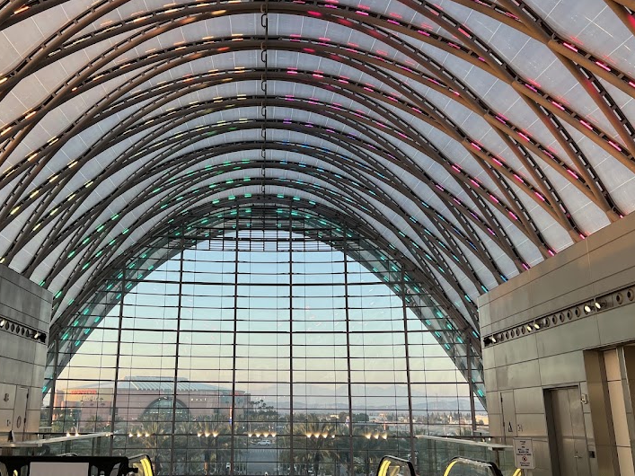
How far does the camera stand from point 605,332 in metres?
20.0

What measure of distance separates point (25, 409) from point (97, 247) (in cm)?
1280

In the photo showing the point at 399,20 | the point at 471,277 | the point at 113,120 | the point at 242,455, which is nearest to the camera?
the point at 399,20

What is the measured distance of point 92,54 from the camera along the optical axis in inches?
865

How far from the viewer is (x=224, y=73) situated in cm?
2834

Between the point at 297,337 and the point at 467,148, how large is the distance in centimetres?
2289

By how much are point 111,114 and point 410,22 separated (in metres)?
12.5

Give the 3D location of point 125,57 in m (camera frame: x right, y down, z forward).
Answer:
(-7.39, -6.97, 23.59)

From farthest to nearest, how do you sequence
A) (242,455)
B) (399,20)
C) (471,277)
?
(242,455) → (471,277) → (399,20)

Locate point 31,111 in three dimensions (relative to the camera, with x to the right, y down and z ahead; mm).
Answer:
(-10271, -4534, 21908)

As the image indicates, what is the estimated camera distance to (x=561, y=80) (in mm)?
19487

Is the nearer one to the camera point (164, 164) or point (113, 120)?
point (113, 120)

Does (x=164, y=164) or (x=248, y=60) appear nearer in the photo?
(x=248, y=60)

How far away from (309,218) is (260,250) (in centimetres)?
452

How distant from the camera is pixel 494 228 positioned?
2929cm

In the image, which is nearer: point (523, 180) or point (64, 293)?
point (523, 180)

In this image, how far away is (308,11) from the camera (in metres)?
22.6

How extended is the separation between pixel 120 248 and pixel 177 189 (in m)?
6.51

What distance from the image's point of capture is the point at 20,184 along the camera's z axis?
80.0ft

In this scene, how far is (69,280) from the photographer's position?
3782cm

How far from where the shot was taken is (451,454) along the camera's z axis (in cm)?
1910

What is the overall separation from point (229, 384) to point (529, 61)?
30609 mm

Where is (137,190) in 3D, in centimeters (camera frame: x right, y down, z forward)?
(-1119, -294, 3863)
